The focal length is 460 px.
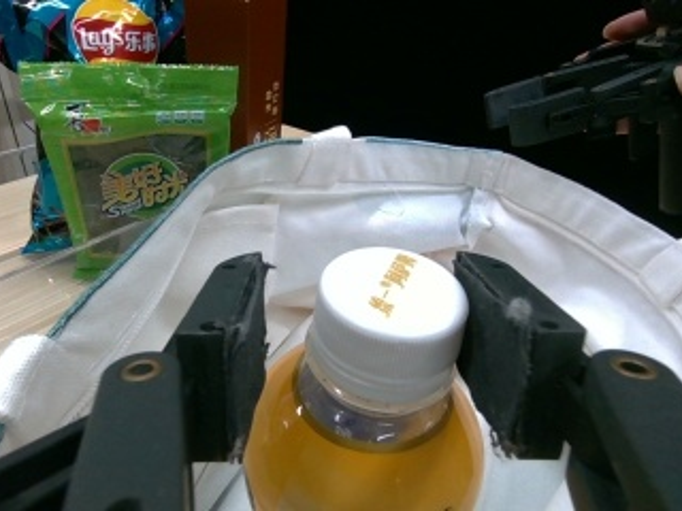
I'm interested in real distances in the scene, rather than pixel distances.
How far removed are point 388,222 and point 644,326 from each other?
0.478ft

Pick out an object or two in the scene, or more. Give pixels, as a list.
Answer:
- white cap (391, 309)

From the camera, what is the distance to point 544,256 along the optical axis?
292 mm

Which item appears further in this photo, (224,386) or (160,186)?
(160,186)

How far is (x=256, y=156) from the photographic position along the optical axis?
0.208 meters

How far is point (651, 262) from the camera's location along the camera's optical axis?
0.249 metres

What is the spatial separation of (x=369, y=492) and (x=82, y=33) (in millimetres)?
313

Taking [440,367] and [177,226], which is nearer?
[440,367]

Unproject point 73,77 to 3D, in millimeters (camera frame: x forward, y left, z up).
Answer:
(249, 148, 99)

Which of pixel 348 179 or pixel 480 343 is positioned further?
pixel 348 179

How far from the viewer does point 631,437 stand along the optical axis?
55 millimetres

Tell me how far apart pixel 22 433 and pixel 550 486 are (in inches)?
9.35

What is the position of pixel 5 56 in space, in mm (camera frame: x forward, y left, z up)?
(276, 208, 123)

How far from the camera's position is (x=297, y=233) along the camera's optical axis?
10.13 inches

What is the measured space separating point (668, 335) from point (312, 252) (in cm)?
18.7

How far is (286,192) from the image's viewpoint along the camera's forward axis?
24.1cm

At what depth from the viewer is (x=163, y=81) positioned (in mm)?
264

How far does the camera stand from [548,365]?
73 mm
